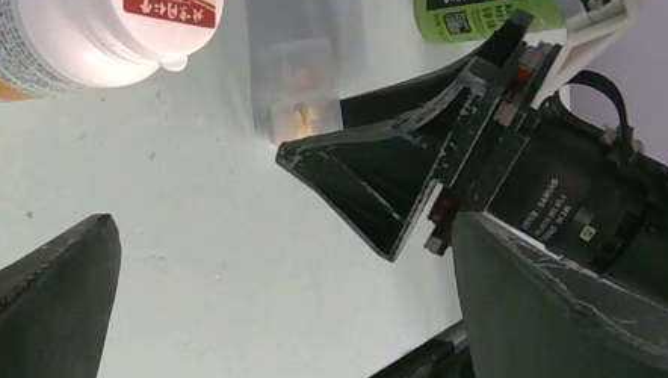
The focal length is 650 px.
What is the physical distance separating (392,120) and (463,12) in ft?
0.621

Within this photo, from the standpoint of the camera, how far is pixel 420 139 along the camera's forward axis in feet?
0.906

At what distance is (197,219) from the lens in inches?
12.17

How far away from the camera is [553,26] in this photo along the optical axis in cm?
42.1

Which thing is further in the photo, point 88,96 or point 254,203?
point 254,203

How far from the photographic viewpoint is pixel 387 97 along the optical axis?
0.346 meters

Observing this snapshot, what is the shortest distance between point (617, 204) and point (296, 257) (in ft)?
0.571

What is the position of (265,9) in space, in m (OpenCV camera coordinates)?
(-0.037, -0.096, 0.341)

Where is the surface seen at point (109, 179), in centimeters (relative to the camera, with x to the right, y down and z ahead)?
(-9.5, -0.4, 26.9)

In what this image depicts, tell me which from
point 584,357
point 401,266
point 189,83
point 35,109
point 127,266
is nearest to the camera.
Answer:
point 584,357

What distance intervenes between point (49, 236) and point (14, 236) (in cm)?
1.4

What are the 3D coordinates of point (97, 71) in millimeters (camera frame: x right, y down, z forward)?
(-65, -32, 173)

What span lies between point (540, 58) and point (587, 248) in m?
0.079

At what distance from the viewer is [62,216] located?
0.253 meters

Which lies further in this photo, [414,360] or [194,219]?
[414,360]

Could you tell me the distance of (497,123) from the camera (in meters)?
0.261

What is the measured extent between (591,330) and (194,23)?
0.126 metres

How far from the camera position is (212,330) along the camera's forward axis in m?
0.320

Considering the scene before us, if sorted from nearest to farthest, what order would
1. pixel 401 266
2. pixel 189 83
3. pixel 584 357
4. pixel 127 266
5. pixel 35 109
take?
pixel 584 357 < pixel 35 109 < pixel 127 266 < pixel 189 83 < pixel 401 266

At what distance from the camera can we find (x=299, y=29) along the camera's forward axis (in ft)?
1.196

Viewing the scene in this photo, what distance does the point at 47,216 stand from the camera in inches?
9.75

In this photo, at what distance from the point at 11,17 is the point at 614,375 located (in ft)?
0.536

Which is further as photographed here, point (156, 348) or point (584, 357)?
point (156, 348)
